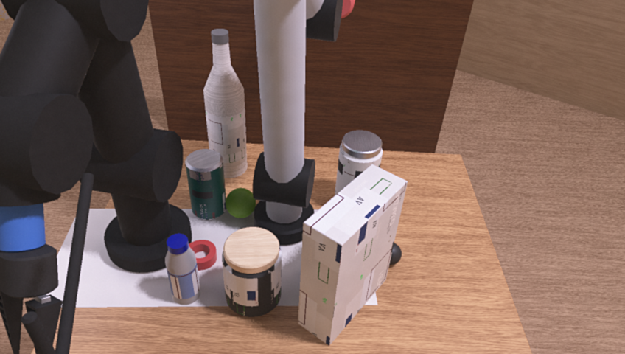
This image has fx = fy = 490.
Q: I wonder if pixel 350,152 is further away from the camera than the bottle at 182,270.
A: yep
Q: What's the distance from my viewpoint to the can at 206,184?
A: 34.2 inches
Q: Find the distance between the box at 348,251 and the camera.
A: 24.5 inches
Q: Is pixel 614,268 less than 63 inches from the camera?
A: nope
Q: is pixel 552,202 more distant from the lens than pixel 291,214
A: yep
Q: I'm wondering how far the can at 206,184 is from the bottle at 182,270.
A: 7.5 inches
